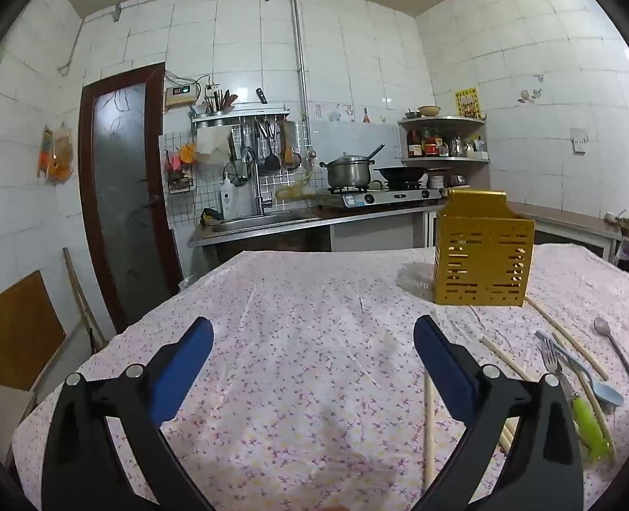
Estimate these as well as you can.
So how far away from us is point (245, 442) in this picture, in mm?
151 millimetres
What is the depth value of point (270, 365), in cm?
24.6 centimetres
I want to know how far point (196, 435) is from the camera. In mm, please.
150 millimetres
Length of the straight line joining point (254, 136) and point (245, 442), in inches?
59.4 inches
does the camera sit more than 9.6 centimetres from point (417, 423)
Yep
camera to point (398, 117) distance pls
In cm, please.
177.5 centimetres
